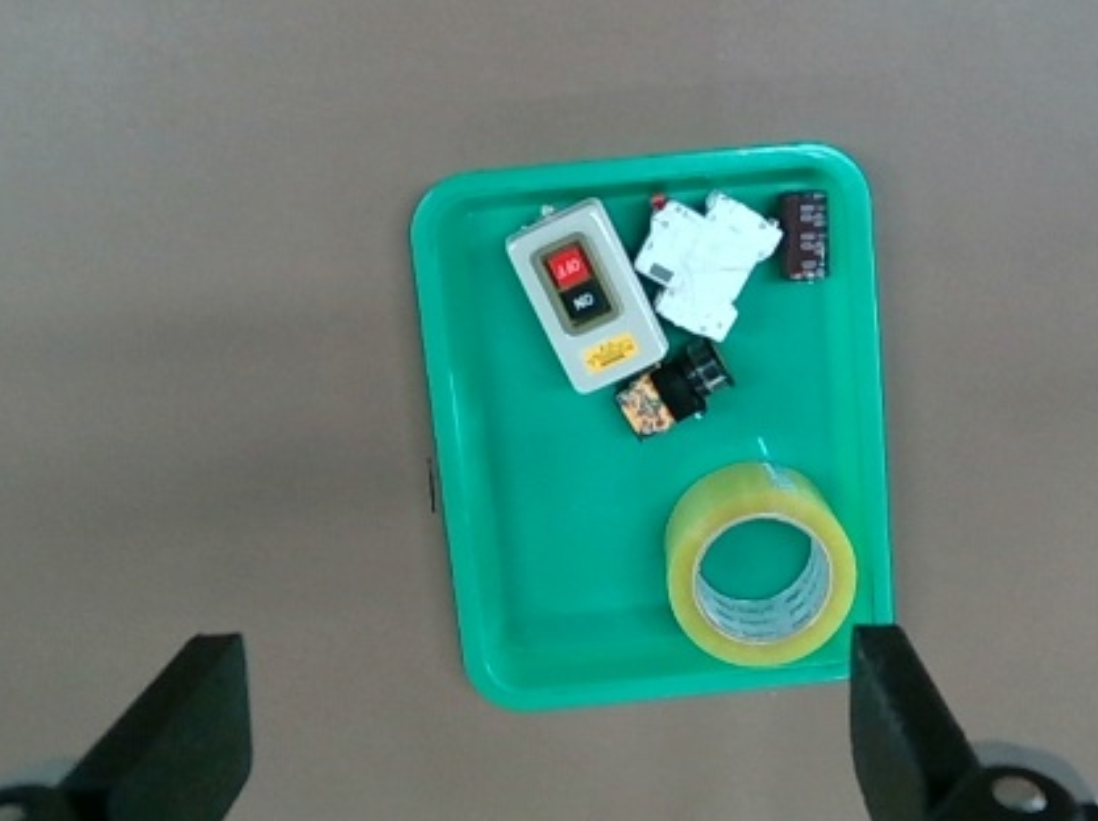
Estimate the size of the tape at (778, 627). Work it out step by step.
True size ≈ 11.6 cm
Opposite edges: (760, 464), (760, 664)
Apparent size = 664 - 464 = 200 px
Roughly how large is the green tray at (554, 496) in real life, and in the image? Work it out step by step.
True size ≈ 32.9 cm
Opposite edges: (635, 159), (683, 694)
Apparent size = sqrt((683 - 635)^2 + (694 - 159)^2) = 537 px
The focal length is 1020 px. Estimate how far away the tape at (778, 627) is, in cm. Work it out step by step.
Distance = focal length * true size / apparent size = 1020 * 11.6 / 200 = 59.2 cm
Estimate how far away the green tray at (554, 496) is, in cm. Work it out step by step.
Distance = focal length * true size / apparent size = 1020 * 32.9 / 537 = 62.5 cm
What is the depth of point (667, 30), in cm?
59.0
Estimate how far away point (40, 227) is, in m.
0.603
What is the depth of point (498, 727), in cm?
65.8
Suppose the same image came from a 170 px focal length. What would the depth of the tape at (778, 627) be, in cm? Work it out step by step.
Distance = focal length * true size / apparent size = 170 * 11.6 / 200 = 9.9 cm
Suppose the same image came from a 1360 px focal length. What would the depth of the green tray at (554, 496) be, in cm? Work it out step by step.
Distance = focal length * true size / apparent size = 1360 * 32.9 / 537 = 83.3 cm
